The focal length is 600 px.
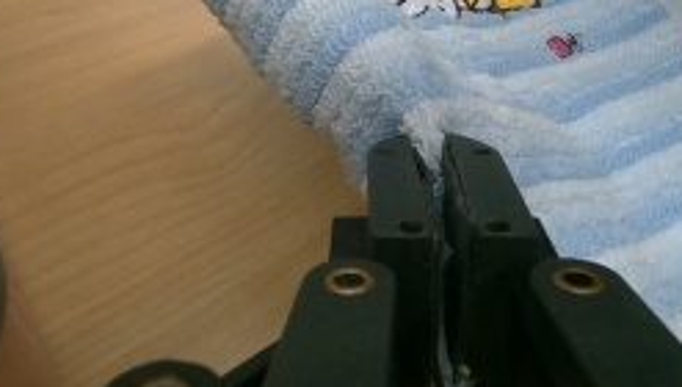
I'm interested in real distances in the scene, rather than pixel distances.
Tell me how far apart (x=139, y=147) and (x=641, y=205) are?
184mm

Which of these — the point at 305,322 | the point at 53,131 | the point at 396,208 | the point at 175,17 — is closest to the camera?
the point at 305,322

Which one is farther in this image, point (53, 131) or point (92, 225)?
point (53, 131)

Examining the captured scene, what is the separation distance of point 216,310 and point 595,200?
0.123m

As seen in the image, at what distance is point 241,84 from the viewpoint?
0.872 feet

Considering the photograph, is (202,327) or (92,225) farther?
(92,225)

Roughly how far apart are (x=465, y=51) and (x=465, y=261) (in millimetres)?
106

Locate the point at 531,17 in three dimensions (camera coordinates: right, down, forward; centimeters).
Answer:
(5.9, -5.5, 18.1)

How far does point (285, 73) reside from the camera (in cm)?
14.1

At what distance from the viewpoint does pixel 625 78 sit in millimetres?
176

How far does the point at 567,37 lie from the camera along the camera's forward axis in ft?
0.588

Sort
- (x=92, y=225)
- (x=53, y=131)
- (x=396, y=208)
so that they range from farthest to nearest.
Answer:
1. (x=53, y=131)
2. (x=92, y=225)
3. (x=396, y=208)

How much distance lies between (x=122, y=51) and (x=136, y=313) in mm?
134

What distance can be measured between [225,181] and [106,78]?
81mm

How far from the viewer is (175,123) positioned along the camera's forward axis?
251 mm

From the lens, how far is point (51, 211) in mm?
223

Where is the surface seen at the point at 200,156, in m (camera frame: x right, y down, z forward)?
(-0.056, -0.015, 0.241)

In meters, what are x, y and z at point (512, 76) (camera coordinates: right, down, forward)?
(0.051, -0.035, 0.173)

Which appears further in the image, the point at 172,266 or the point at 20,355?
the point at 172,266

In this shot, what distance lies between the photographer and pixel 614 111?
6.80 inches

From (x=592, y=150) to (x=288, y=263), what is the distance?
0.353 ft

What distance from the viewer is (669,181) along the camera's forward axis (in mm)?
168

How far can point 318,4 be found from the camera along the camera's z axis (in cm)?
13.5
